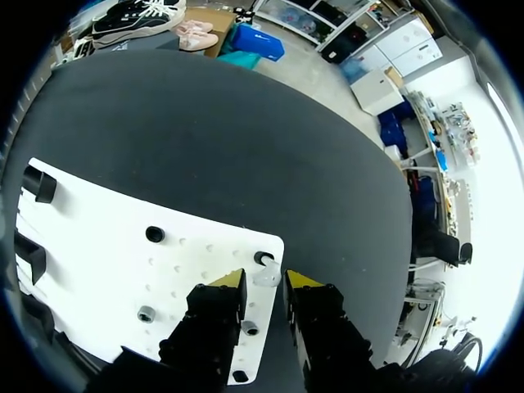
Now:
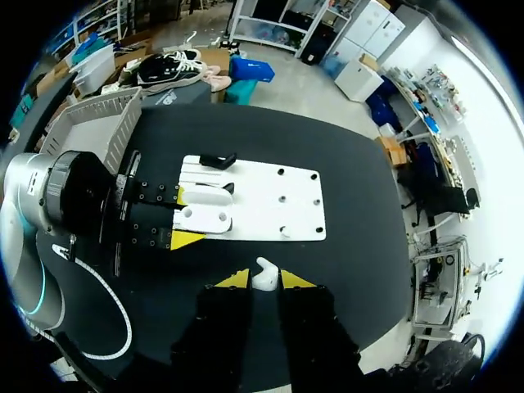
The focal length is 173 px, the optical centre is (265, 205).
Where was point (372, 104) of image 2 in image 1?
[384, 121]
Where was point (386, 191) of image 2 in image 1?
[399, 261]
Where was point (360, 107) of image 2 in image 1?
[371, 120]
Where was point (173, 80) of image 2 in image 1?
[131, 28]
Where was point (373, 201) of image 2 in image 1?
[379, 285]
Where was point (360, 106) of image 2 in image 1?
[371, 119]
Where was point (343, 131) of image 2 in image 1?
[364, 141]
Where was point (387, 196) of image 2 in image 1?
[399, 269]
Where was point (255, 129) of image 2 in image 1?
[158, 95]
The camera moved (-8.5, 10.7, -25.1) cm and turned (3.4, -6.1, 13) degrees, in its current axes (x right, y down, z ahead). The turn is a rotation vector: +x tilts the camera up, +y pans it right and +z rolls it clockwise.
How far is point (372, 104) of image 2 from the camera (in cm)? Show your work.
Same point in image 1: (384, 121)
Lens distortion: too large to triangulate
Depth ≈ 210.1 cm
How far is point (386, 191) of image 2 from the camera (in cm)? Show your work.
Same point in image 1: (399, 261)
Lens distortion: too large to triangulate
Depth ≈ 47.2 cm
